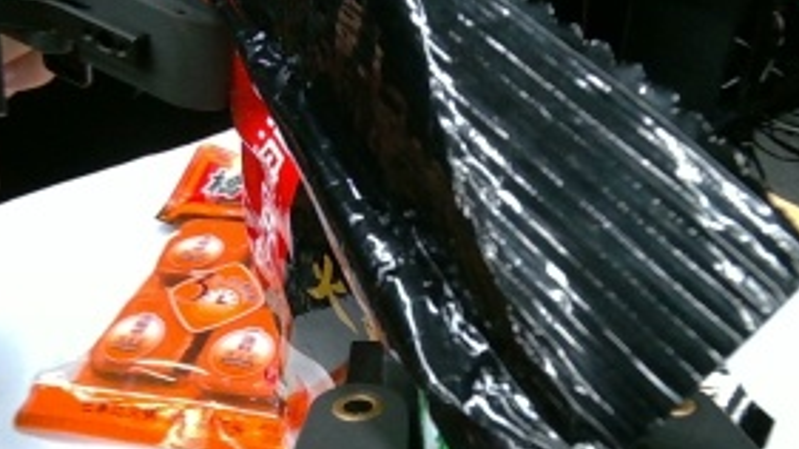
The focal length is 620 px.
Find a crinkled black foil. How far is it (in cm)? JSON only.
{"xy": [570, 257], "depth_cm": 6.0}
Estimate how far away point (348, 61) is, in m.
0.08
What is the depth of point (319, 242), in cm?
11.9
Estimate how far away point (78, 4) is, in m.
0.15
